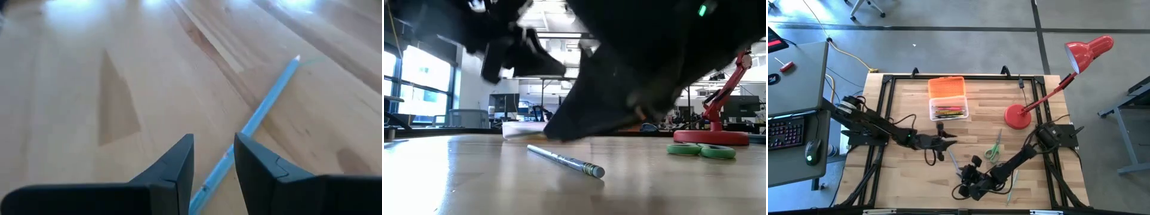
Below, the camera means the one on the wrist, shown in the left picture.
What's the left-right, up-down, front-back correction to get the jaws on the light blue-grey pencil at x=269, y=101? Right by 4.8 centimetres, up by 0.7 centimetres, forward by 4.8 centimetres.
